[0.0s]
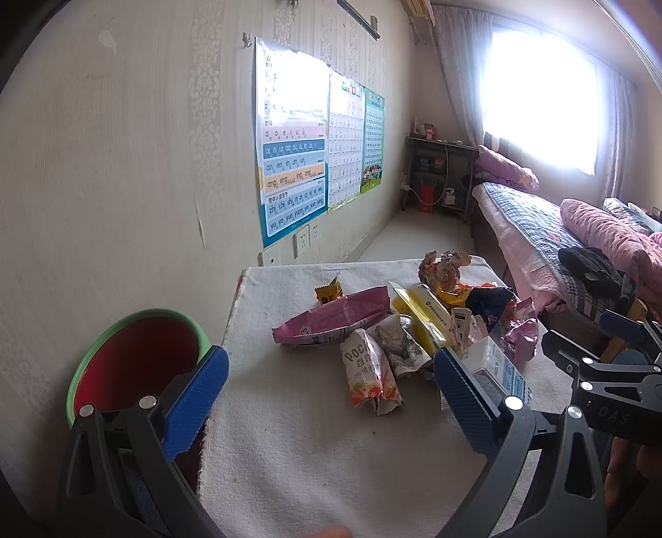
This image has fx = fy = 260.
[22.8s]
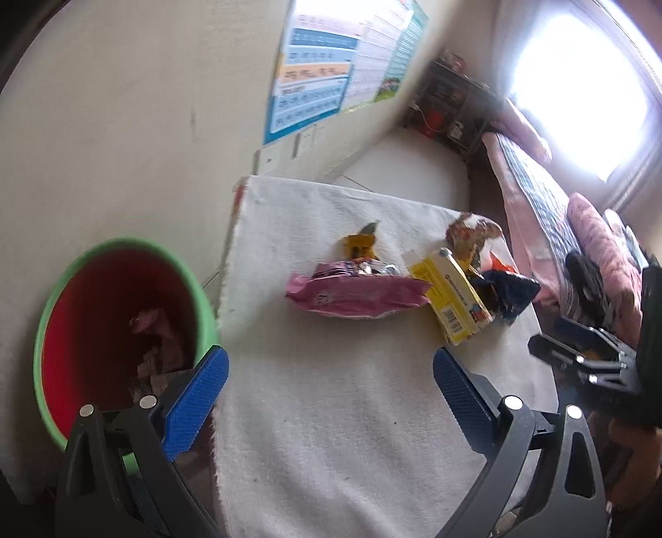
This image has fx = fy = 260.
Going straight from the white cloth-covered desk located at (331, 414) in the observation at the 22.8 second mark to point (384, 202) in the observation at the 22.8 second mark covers 0.330 m.
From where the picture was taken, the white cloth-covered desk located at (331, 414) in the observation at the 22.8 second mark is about 0.215 m away.
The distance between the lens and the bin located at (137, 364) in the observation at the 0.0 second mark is 0.322 m.
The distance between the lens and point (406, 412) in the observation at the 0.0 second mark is 0.243 m.
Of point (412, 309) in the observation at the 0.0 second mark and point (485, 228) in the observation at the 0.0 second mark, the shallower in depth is point (412, 309) in the observation at the 0.0 second mark.
